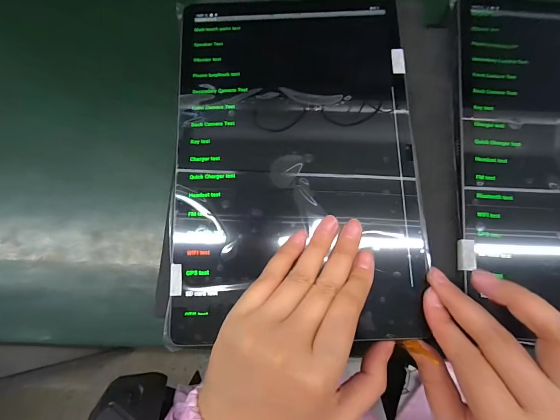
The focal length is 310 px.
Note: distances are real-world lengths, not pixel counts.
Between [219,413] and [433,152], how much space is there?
0.21 meters

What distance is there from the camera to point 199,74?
24.5 cm

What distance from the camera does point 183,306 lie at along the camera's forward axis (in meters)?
0.20

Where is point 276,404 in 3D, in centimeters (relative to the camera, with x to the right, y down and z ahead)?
(-0.2, 9.8, 15.4)

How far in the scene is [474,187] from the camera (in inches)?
8.26

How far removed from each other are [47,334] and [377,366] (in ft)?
0.77

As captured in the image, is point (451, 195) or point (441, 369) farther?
point (451, 195)

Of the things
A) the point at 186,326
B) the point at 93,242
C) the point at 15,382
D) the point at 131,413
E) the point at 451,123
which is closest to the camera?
the point at 131,413

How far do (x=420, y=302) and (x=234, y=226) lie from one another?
0.426 ft

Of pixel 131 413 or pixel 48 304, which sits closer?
pixel 131 413

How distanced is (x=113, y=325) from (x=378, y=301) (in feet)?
0.64

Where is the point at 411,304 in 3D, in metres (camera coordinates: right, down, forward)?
(0.084, 0.060, 0.193)

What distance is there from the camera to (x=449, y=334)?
0.17 m

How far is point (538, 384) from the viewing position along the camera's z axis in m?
0.14

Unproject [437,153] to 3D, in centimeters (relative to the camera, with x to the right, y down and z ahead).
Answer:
(11.2, -4.0, 22.1)

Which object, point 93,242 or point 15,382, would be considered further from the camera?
point 15,382

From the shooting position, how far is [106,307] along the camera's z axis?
0.786 feet

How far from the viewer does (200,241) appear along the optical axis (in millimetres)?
212

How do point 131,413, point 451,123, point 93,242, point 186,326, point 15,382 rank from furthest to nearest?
point 15,382 > point 93,242 > point 451,123 > point 186,326 > point 131,413

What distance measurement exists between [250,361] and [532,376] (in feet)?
0.46

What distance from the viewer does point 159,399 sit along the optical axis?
7.22 inches

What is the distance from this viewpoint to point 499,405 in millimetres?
145

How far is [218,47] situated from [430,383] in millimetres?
274
